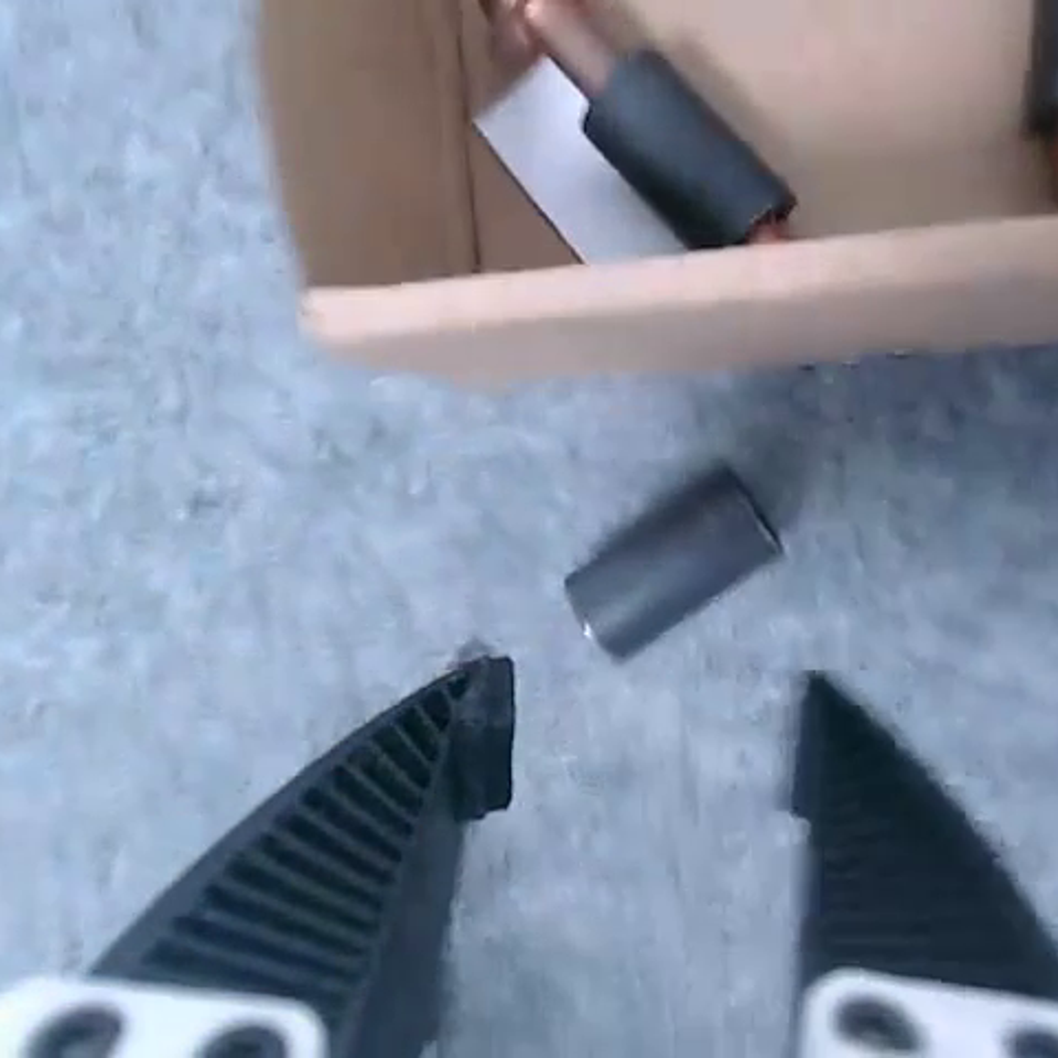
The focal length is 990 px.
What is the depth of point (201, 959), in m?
0.080
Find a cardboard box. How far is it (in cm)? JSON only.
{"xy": [799, 298], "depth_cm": 10.9}
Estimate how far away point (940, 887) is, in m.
0.093
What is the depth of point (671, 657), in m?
0.178
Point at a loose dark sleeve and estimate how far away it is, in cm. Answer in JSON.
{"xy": [671, 563], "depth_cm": 16.1}
